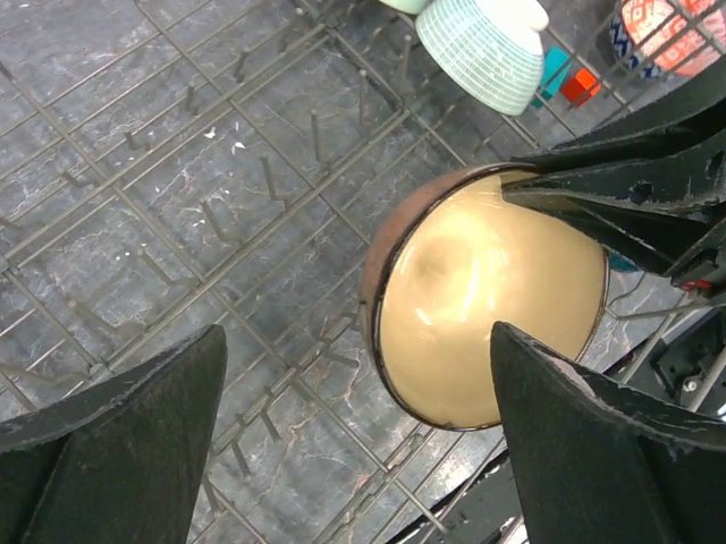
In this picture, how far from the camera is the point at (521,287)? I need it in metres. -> It's 0.266 metres away.
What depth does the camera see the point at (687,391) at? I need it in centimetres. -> Roughly 43.9 centimetres from the viewpoint.
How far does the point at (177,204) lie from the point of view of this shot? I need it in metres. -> The point at (177,204) sits about 0.387 metres away.
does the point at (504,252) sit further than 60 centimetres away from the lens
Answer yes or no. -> no
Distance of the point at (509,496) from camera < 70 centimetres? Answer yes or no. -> yes
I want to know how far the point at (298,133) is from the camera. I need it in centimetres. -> The depth is 42.0 centimetres.
